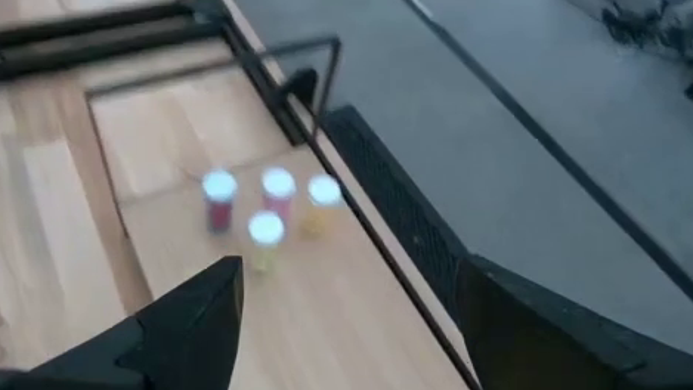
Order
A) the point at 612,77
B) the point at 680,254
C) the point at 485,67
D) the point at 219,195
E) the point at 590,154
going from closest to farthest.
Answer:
the point at 219,195
the point at 680,254
the point at 590,154
the point at 485,67
the point at 612,77

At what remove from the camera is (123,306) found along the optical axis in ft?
1.35

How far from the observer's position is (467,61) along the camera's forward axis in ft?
6.91

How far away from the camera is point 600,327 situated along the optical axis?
0.238 ft

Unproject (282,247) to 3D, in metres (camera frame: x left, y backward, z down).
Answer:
(0.057, -0.428, 0.047)

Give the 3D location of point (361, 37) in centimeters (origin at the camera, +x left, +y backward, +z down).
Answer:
(-5.9, -205.3, -66.9)

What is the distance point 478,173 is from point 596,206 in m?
0.43

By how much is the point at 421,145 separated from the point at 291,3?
2.972 feet

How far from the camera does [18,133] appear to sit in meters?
0.49

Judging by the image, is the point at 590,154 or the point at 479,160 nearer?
the point at 479,160

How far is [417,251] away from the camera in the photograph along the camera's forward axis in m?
0.83

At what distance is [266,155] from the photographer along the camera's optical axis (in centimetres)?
54.1

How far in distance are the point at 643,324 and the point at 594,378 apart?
1.73 m

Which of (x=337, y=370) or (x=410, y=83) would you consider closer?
(x=337, y=370)

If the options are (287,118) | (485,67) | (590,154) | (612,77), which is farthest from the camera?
(612,77)

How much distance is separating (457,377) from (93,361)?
0.38 metres

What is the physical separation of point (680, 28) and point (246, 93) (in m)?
2.63

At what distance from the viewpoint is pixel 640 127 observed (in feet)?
6.81

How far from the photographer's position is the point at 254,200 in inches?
17.69

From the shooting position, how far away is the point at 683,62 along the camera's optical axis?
243.9 centimetres

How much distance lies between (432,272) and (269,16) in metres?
1.56

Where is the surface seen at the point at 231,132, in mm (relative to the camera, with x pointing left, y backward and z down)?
(134, -549, -73)

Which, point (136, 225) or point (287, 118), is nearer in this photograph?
point (136, 225)
